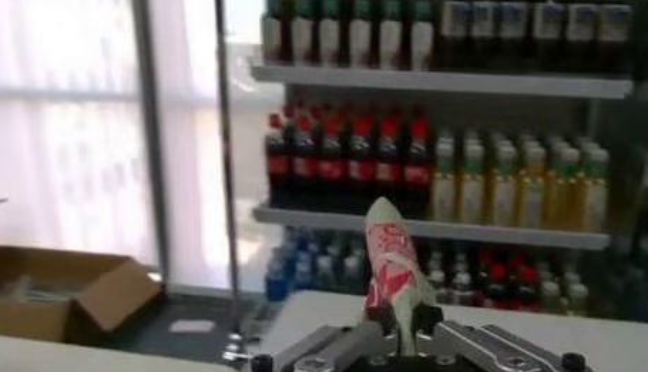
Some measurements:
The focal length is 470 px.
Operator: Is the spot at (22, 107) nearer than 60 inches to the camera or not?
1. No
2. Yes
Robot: 1
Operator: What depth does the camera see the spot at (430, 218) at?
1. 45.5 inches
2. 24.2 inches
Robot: 1
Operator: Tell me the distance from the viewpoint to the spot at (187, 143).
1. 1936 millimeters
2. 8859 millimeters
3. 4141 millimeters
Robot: 1
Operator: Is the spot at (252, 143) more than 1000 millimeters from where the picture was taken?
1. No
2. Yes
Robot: 2
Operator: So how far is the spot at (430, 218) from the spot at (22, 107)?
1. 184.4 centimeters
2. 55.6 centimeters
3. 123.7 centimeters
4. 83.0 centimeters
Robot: 1
